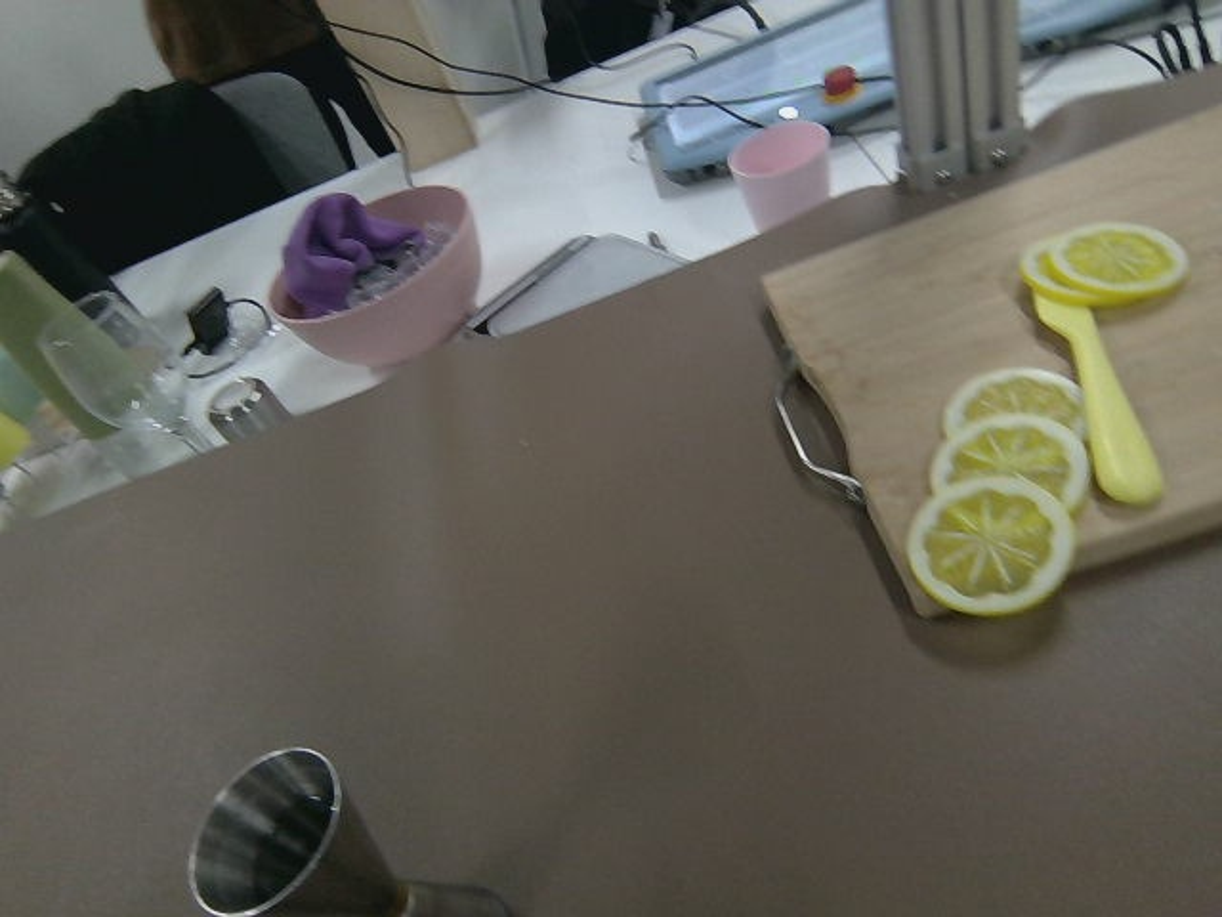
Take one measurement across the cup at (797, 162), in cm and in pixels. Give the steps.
Physical size ≈ 7.2 cm
Edge pixels: (741, 191), (829, 147)
Size in pixels = sqrt((829 - 741)^2 + (191 - 147)^2) = 98 px
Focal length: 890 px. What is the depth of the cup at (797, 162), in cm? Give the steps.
Distance from the camera = focal length * physical size / size in pixels = 890 * 7.2 / 98 = 65.4 cm
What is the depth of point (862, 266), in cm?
47.9
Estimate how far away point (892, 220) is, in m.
0.521
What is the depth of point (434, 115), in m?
1.070
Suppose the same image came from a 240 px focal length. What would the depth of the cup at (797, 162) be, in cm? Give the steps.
Distance from the camera = focal length * physical size / size in pixels = 240 * 7.2 / 98 = 17.6 cm
